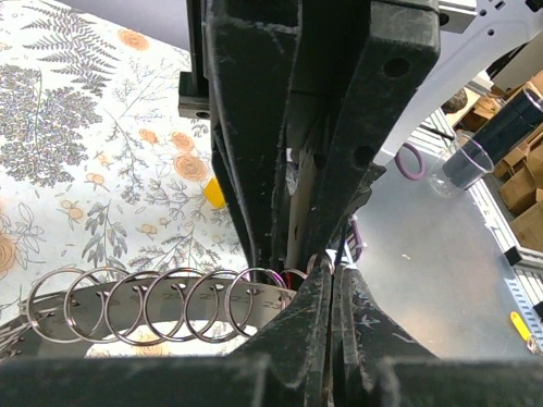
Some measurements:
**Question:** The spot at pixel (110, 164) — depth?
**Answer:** 19.2 in

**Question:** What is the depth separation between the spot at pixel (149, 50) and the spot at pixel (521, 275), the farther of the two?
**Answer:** 4.9 in

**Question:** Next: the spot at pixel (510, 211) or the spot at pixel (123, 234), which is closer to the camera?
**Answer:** the spot at pixel (123, 234)

